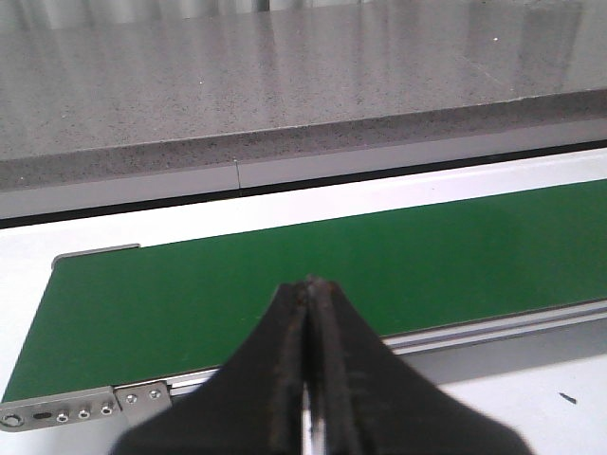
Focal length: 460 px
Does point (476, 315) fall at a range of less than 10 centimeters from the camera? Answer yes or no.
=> no
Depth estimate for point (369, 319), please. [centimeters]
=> 35.3
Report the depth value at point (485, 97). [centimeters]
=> 61.4
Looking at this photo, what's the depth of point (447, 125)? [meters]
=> 0.605
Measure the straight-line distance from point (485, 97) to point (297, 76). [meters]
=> 0.273
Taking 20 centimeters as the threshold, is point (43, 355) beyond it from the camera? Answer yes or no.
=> yes
